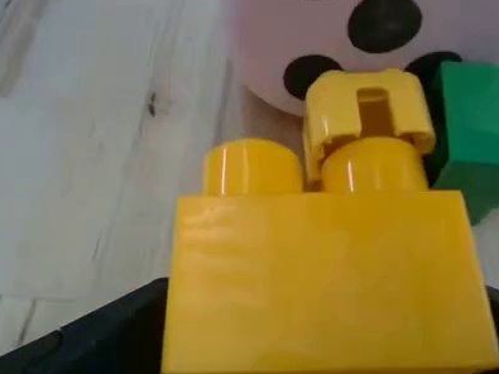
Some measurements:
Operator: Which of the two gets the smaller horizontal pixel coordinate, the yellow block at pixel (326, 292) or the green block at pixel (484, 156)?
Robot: The yellow block.
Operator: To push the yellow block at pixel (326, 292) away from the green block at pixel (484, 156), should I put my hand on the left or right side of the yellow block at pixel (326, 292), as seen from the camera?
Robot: Right.
